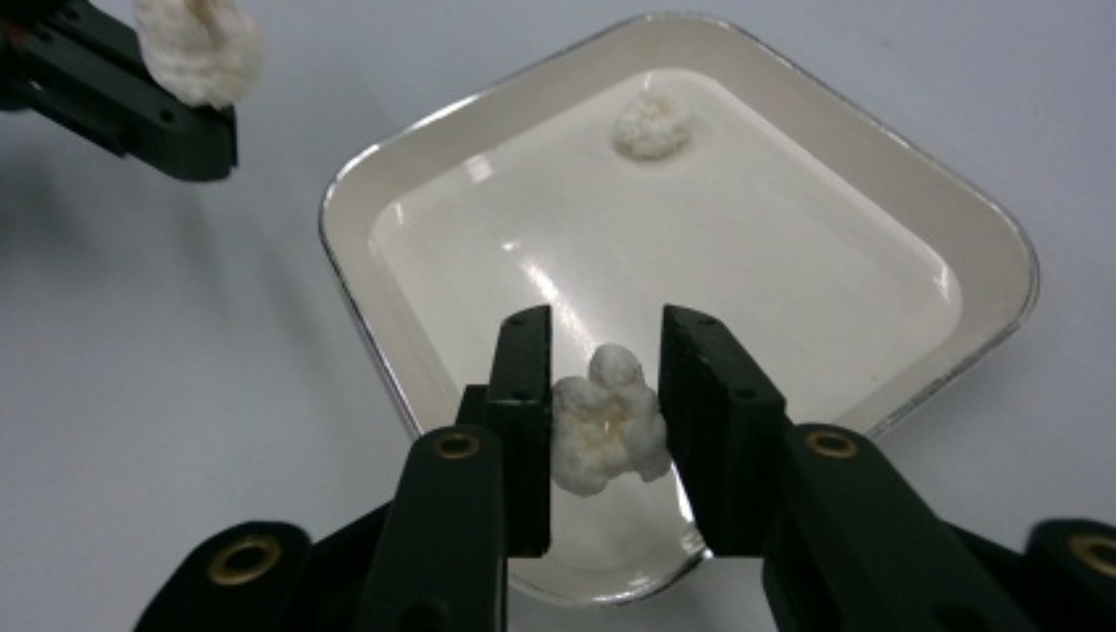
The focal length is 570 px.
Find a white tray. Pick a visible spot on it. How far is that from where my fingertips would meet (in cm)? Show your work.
Where the fingertips would meet: at (602, 349), depth ≈ 11.2 cm
White tray: at (796, 230), depth ≈ 16.5 cm
Ahead = object depth - fingertip depth = 16.5 - 11.2 = 5.3 cm
Right of the fingertips ≈ 6.0 cm
Down from the fingertips ≈ -3.1 cm
Straight-line distance = √(ahead² + right² + down²) = √(5.3² + 6.0² + (-3.1)²) = 8.6 cm
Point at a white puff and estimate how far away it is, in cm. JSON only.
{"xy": [198, 38], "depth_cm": 10.8}
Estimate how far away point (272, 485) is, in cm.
14.6
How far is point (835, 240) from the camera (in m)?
0.16
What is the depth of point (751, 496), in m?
0.07
